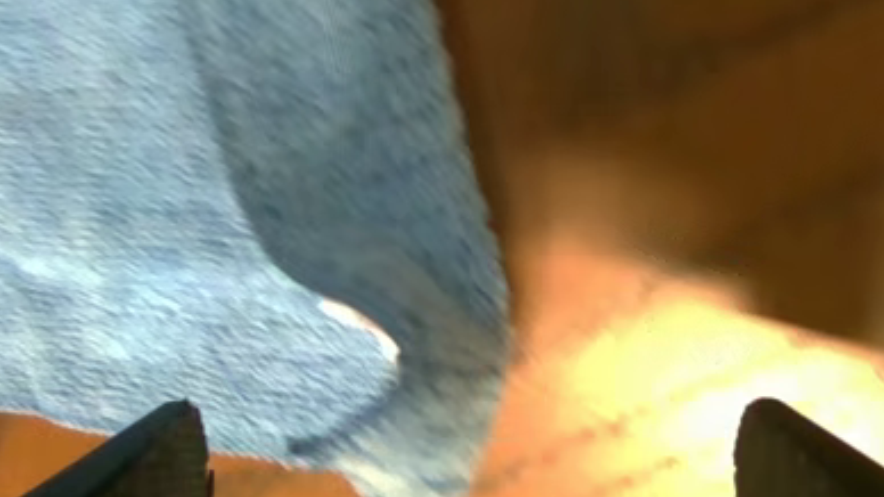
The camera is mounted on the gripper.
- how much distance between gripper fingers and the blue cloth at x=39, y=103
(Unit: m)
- 0.118 m
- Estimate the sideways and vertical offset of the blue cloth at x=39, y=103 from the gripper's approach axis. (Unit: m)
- left: 0.089 m; up: 0.023 m
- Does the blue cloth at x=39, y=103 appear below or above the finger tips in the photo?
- above
